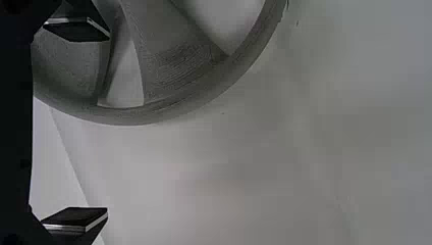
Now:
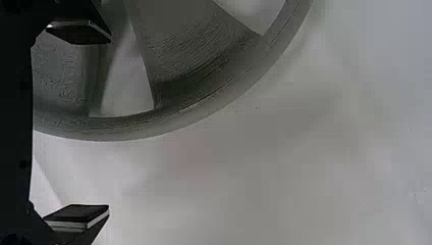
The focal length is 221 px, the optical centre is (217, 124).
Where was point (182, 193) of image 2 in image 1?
[158, 170]
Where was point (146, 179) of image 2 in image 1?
[133, 155]
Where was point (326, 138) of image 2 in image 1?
[275, 145]
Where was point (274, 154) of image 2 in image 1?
[231, 152]
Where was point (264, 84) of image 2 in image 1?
[232, 95]
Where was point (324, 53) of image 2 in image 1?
[284, 77]
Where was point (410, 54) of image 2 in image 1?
[355, 87]
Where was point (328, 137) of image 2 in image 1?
[276, 145]
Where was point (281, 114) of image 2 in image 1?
[242, 122]
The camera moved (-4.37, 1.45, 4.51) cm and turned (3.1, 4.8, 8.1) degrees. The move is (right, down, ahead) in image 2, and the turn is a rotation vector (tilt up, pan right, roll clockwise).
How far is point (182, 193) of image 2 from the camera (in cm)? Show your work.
Same point in image 1: (158, 170)
Lens distortion: small
Corrected for the turn = (158, 170) rotated by (-3.1, -4.8, -8.1) degrees = (145, 193)
Parallax in x = 145 − 182 = -37 px
Pixels from centre = 145 − 217 = -72 px
Depth = (focal length × move right − pixels from centre × move ahead) / parallax = (221 × (-4.37) − (-72) × 4.51) / (-37) = (-965.77 − (-324.72)) / (-37) = -641.05 / (-37) = 17.3 cm
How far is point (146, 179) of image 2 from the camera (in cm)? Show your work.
Same point in image 1: (133, 155)
Lens distortion: small
Corrected for the turn = (133, 155) rotated by (-3.1, -4.8, -8.1) degrees = (116, 182)
Parallax in x = 116 − 146 = -30 px
Pixels from centre = 116 − 217 = -101 px
Depth = (focal length × move right − pixels from centre × move ahead) / parallax = (221 × (-4.37) − (-101) × 4.51) / (-30) = (-965.77 − (-455.51)) / (-30) = -510.26 / (-30) = 17.0 cm
